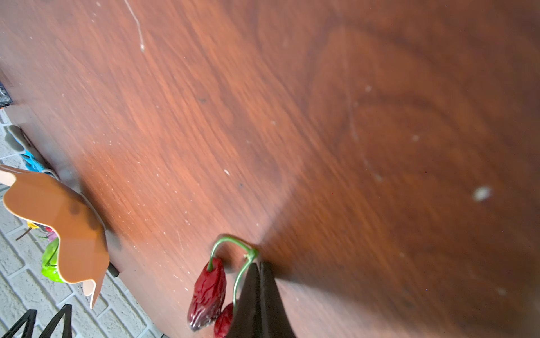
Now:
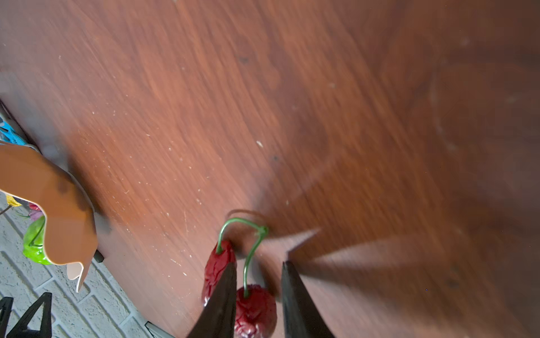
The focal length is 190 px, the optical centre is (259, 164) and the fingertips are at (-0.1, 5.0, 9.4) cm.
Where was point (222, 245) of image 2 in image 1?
[213, 263]
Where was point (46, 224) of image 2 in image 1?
[60, 245]
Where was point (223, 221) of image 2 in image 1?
[211, 240]
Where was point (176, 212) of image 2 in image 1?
[170, 232]
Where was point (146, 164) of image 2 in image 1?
[141, 187]
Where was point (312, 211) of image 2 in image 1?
[280, 234]
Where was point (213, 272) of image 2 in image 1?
[202, 289]
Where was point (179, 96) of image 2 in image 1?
[157, 130]
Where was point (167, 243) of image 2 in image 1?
[168, 259]
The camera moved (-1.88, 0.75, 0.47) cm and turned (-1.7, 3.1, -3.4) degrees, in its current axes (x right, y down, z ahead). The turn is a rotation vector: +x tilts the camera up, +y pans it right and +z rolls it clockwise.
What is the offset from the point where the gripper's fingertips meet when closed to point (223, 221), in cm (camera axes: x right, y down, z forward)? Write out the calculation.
Same point in image 1: (211, 240)
Lens distortion: small
Corrected for the turn = (211, 240) rotated by (1.7, -3.1, 3.4) degrees = (196, 231)
Parallax in x = 196 - 223 = -27 px
Pixels from centre = 196 - 259 = -63 px
Depth = (focal length * move right - pixels from centre * move ahead) / parallax = (190 * (-1.88) - (-63) * 0.47) / (-27) = (-357.2 - (-29.61)) / (-27) = -327.59 / (-27) = 12.1 cm
Right of the camera: about -2.3 cm
Down from the camera: about 3.4 cm
From the fingertips = (right, down, depth) - fingertips = (-2.3, 3.4, 12.1) - (-0.1, 5.0, 9.4) = (-2.2, -1.6, 2.7) cm
If I closed now, would that point be between the fingertips? no
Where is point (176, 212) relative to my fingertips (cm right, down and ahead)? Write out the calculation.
Same point in image 1: (170, 232)
Lens distortion: small
Corrected for the turn = (170, 232) rotated by (1.7, -3.1, 3.4) degrees = (154, 222)
Parallax in x = 154 - 176 = -22 px
Pixels from centre = 154 - 259 = -105 px
Depth = (focal length * move right - pixels from centre * move ahead) / parallax = (190 * (-1.88) - (-105) * 0.47) / (-22) = (-357.2 - (-49.35)) / (-22) = -307.85 / (-22) = 14.0 cm
Right of the camera: about -6.1 cm
Down from the camera: about 3.3 cm
From the fingertips = (right, down, depth) - fingertips = (-6.1, 3.3, 14.0) - (-0.1, 5.0, 9.4) = (-6.0, -1.7, 4.6) cm
If I closed now, would that point be between the fingertips? no
